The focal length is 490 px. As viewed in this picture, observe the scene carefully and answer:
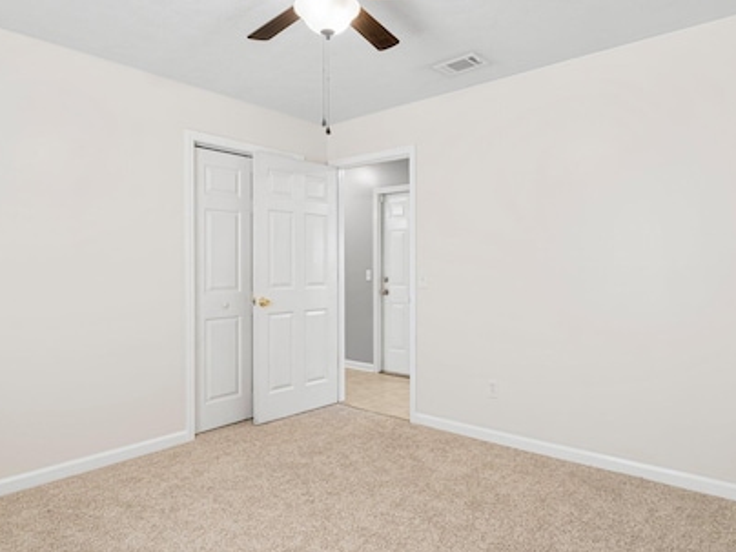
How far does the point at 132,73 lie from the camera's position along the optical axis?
10.9ft

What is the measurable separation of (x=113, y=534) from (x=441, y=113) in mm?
3373

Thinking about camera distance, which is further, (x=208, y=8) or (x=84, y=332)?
(x=84, y=332)

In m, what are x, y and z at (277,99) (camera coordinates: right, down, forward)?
(-0.71, -1.39, 3.89)

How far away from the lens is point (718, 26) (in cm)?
260

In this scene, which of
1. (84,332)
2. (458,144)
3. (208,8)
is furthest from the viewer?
(458,144)

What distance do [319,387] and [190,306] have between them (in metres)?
1.40

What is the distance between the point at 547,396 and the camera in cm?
327

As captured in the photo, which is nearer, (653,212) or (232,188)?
(653,212)

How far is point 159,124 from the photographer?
3.48 m

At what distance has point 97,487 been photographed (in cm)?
286

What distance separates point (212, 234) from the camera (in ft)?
12.6

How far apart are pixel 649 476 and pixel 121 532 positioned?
284cm

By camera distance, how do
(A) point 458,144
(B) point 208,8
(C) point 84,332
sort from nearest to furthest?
(B) point 208,8, (C) point 84,332, (A) point 458,144

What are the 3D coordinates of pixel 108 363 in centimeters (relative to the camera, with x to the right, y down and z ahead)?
(-167, 56, 323)

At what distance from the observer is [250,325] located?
13.5 ft

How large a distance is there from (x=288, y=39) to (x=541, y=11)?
1.41 meters

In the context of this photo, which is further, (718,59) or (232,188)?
(232,188)

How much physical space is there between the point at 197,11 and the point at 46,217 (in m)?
1.50

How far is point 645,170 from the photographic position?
2866 mm

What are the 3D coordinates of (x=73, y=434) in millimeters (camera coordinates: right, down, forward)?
(-1788, 964, 3062)

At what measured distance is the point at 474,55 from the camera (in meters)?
3.08

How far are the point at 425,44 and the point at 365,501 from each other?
2618 millimetres
